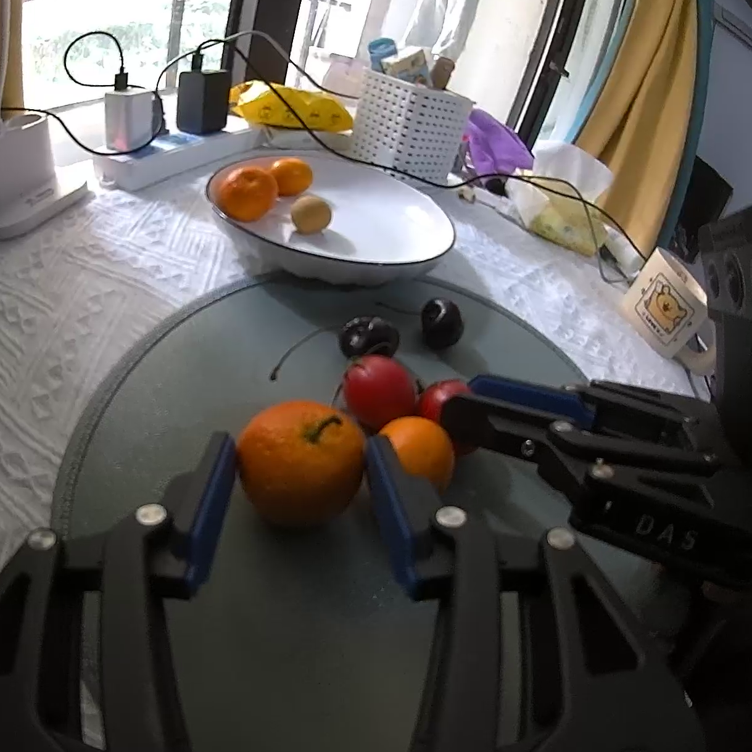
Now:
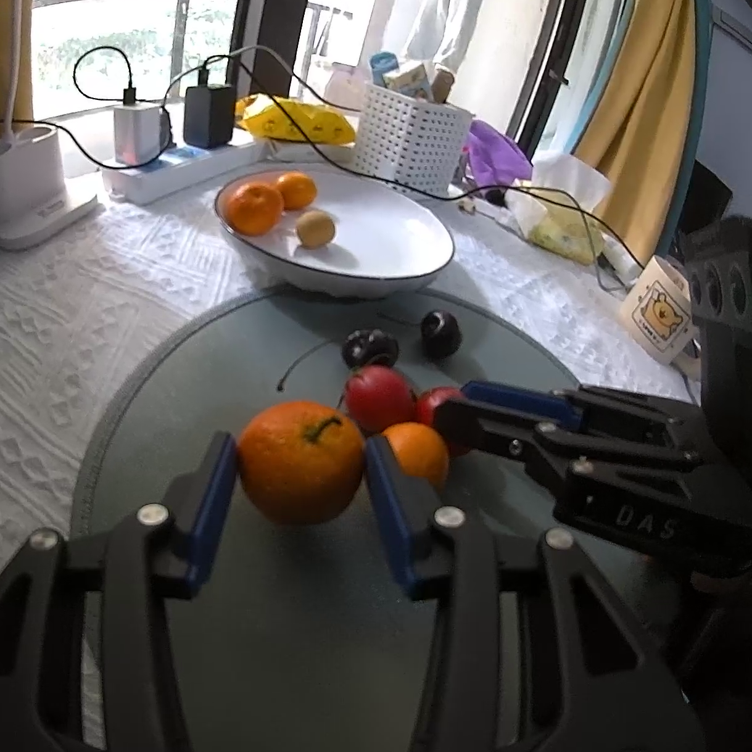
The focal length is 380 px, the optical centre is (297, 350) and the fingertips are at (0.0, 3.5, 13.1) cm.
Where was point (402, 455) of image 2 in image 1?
[404, 453]
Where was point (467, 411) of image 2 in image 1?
[477, 407]
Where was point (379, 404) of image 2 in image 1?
[379, 396]
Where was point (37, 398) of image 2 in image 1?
[18, 390]
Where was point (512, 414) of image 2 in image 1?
[524, 412]
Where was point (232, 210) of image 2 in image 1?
[225, 195]
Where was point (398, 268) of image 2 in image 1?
[397, 254]
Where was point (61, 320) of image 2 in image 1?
[46, 309]
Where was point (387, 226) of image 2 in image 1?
[385, 213]
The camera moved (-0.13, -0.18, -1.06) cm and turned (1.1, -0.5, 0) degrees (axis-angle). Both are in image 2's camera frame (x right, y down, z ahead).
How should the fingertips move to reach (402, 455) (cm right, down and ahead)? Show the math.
Match in image 1: (404, 453)
Lens distortion: small
With the camera's turn undone = (404, 453) rotated by (-1.1, 0.5, 0) degrees = (408, 461)
Shift in x = 408 - 402 = 6 px, too small to triangulate
Depth ≈ 13.5 cm
Right of the camera ≈ 4.0 cm
Down from the camera ≈ 3.9 cm
From the fingertips = (right, down, depth) - fingertips = (4.0, 3.9, 13.5) - (0.0, 3.5, 13.1) = (4.0, 0.4, 0.4) cm
Is that point where the fingertips would close? maybe
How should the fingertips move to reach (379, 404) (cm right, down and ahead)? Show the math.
Match in image 1: (379, 396)
Lens distortion: small
With the camera's turn undone = (379, 396) rotated by (-1.1, 0.5, 0) degrees = (383, 404)
Shift in x = 383 - 379 = 4 px, too small to triangulate
Depth ≈ 15.9 cm
Right of the camera = (x - centre x) * depth / focal length = (379 - 297) * 15.9 / 380 = 3.4 cm
Down from the camera = (y - centre y) * depth / focal length = (404 - 350) * 15.9 / 380 = 2.3 cm
From the fingertips = (right, down, depth) - fingertips = (3.4, 2.3, 15.9) - (0.0, 3.5, 13.1) = (3.4, -1.2, 2.8) cm
Is that point where the fingertips would close? no
